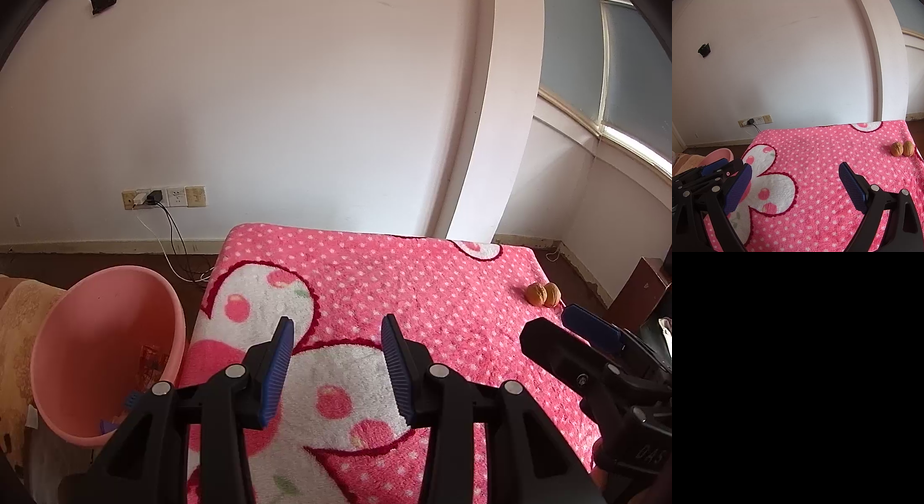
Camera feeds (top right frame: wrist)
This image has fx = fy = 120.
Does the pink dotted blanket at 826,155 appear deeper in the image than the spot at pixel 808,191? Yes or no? yes
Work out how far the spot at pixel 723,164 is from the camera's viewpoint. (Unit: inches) 7.0 inches
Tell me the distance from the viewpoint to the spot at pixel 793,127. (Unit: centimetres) 113.8 centimetres
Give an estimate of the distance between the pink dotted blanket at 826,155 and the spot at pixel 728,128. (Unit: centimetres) 142.3 centimetres
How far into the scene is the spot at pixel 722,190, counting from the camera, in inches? 2.5 inches
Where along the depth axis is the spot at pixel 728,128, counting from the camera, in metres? 1.334 metres
